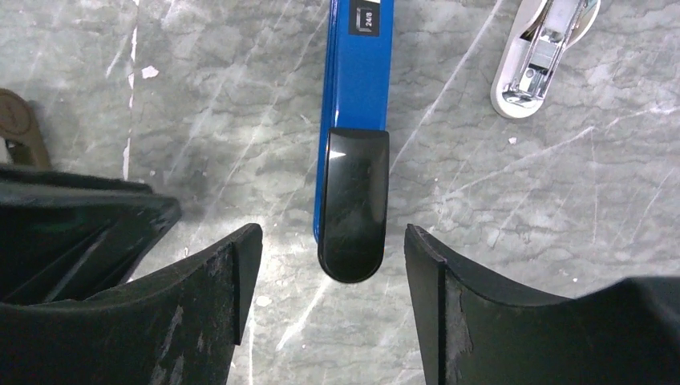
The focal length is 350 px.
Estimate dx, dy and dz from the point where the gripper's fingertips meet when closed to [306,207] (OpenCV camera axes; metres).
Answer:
(-0.017, -0.009, 0.049)

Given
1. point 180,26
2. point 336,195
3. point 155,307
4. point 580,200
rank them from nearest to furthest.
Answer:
1. point 155,307
2. point 336,195
3. point 180,26
4. point 580,200

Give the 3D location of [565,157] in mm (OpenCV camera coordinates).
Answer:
(126, -19, 198)

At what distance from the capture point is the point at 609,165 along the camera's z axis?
0.655 ft

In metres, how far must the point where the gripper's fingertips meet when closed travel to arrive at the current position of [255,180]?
0.069

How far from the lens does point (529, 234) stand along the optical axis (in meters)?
0.205

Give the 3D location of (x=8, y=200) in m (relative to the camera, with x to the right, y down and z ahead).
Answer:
(-0.097, 0.003, 0.099)

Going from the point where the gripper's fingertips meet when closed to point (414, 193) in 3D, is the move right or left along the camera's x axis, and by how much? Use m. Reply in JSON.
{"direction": "right", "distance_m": 0.044}

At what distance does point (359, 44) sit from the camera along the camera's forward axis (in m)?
0.141

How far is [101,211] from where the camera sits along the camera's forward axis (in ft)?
0.430

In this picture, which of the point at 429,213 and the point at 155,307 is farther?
the point at 429,213

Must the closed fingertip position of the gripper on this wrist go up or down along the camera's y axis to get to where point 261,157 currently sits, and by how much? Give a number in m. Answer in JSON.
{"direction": "up", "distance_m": 0.037}

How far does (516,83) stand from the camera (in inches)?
7.10

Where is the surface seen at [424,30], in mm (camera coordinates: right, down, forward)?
(42, -86, 184)

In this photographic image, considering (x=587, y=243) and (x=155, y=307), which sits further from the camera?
(x=587, y=243)

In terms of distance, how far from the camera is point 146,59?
7.20 inches

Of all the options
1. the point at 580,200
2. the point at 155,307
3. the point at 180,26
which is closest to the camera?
the point at 155,307

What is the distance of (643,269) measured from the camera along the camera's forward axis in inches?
8.30

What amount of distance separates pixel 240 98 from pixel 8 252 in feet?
0.381

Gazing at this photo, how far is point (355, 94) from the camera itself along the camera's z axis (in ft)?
0.469

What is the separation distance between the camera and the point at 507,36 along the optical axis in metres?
0.187

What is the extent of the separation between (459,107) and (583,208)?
0.316 ft

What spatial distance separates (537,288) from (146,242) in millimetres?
217

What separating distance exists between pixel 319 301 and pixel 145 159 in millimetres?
128

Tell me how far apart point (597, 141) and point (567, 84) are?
0.123ft

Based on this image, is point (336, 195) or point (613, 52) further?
point (613, 52)
